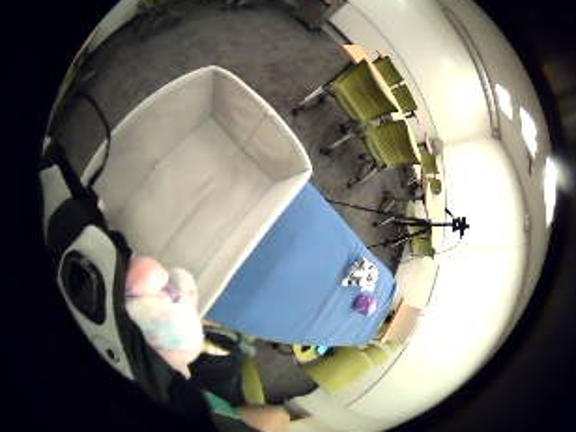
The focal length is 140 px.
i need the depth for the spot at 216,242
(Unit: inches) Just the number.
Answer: 10.4
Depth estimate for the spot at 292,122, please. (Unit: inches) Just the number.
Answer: 46.5
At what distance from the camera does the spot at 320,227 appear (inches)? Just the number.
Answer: 16.2
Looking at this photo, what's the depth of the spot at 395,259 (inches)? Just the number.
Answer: 83.9
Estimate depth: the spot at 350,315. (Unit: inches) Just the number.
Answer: 19.9
